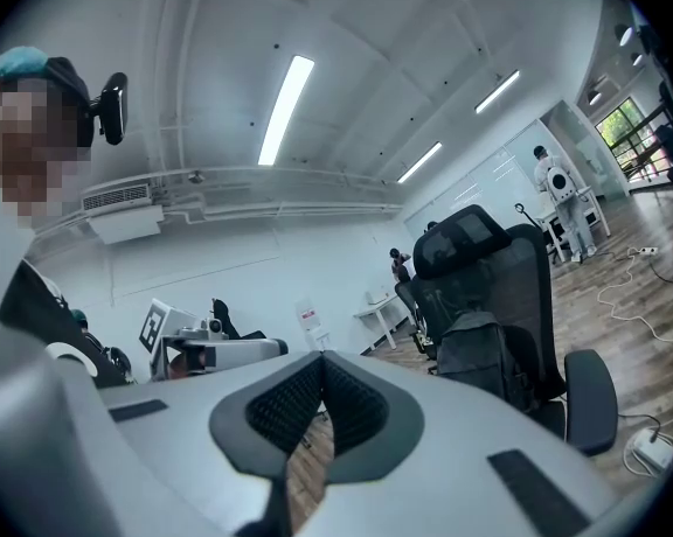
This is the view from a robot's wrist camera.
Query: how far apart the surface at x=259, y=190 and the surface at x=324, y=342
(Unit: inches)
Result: Best guess: 108.9 in.
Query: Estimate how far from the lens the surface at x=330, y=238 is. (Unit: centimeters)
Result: It's roughly 353.8 cm from the lens.
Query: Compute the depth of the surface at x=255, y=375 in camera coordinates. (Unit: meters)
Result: I'd estimate 0.072 m.
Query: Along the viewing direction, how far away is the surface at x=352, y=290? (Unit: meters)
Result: I'd estimate 3.291 m.
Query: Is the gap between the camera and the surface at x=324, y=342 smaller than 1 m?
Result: No.
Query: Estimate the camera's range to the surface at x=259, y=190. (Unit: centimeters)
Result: That's 282.7 cm.
